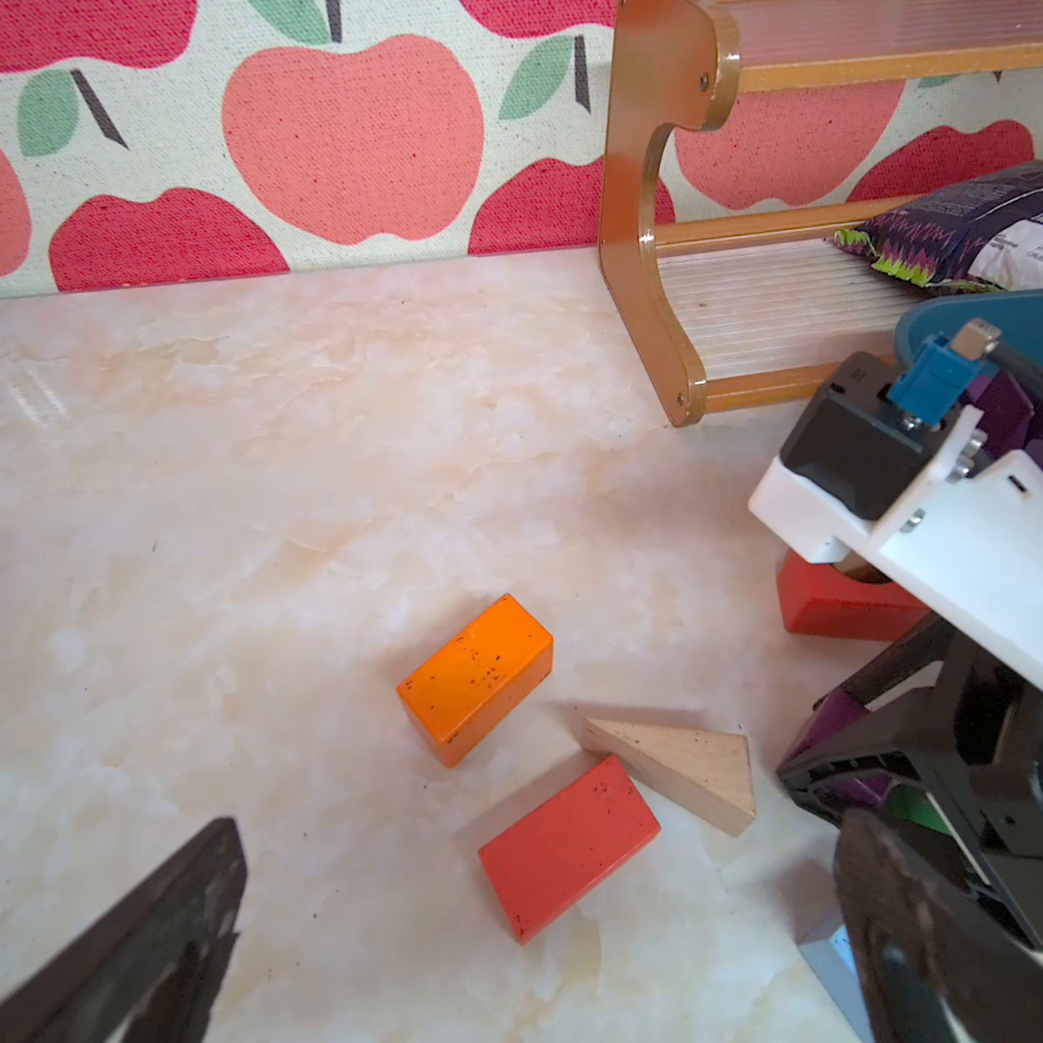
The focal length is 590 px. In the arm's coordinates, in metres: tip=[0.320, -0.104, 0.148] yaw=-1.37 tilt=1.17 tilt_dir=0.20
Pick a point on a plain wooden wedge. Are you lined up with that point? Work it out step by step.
Plain wooden wedge: pixel (678, 767)
Where the gripper would land, going straight down: (535, 935)
Gap right in the image ≈ 0.052 m
Gap up in the image ≈ 0.045 m
Image right, in the arm's axes = (cos(yaw), sin(yaw)) = (cos(-1.37), sin(-1.37)) = (0.199, -0.980)
Image up, in the arm's axes = (-sin(yaw), cos(yaw)) = (0.980, 0.199)
Move = gap right × image right + gap up × image up = 0.052 × (0.199, -0.980) + 0.045 × (0.980, 0.199) = (0.054, -0.042) m
Goal = tip + move = (0.320, -0.104) + (0.054, -0.042) = (0.374, -0.146) m
Length of the move = √(0.054² + (-0.042)²) = 0.068 m
Lined up (within 0.02 m)? 0.068 ≥ 0.02, so no
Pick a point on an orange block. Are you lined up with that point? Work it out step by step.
Orange block: pixel (475, 676)
Where the gripper would land, going straight down: (535, 935)
Gap right in the image ≈ -0.022 m
Gap up in the image ≈ 0.077 m
Image right, in the arm's axes = (cos(yaw), sin(yaw)) = (cos(-1.37), sin(-1.37)) = (0.199, -0.980)
Image up, in the arm's axes = (-sin(yaw), cos(yaw)) = (0.980, 0.199)
Move = gap right × image right + gap up × image up = -0.022 × (0.199, -0.980) + 0.077 × (0.980, 0.199) = (0.071, 0.037) m
Goal = tip + move = (0.320, -0.104) + (0.071, 0.037) = (0.391, -0.067) m
Length of the move = √(0.071² + 0.037²) = 0.080 m
Lined up (within 0.02 m)? 0.080 ≥ 0.02, so no
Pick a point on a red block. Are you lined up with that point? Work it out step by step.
Red block: pixel (567, 844)
Where the gripper would land, going straight down: (535, 935)
Gap right in the image ≈ 0.011 m
Gap up in the image ≈ 0.024 m
Image right, in the arm's axes = (cos(yaw), sin(yaw)) = (cos(-1.37), sin(-1.37)) = (0.199, -0.980)
Image up, in the arm's axes = (-sin(yaw), cos(yaw)) = (0.980, 0.199)
Move = gap right × image right + gap up × image up = 0.011 × (0.199, -0.980) + 0.024 × (0.980, 0.199) = (0.026, -0.006) m
Goal = tip + move = (0.320, -0.104) + (0.026, -0.006) = (0.346, -0.110) m
Length of the move = √(0.026² + (-0.006)²) = 0.027 m
Lined up (within 0.02 m)? 0.027 ≥ 0.02, so no
